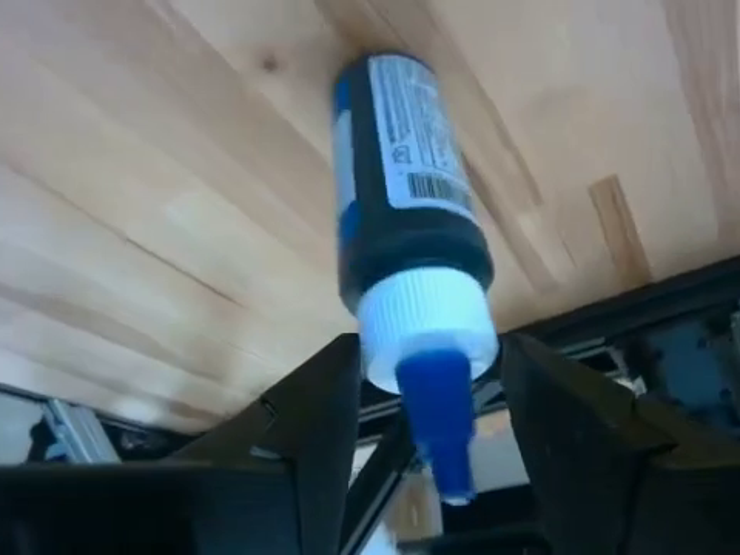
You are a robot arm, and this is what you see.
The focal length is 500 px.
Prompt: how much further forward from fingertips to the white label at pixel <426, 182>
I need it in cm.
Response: 1.8cm

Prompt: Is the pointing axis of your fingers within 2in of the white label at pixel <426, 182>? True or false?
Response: true

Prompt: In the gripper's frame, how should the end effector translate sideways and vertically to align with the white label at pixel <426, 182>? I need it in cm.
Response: left 0.4cm, up 3.5cm

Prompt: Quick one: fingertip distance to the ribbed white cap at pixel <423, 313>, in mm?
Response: 18mm

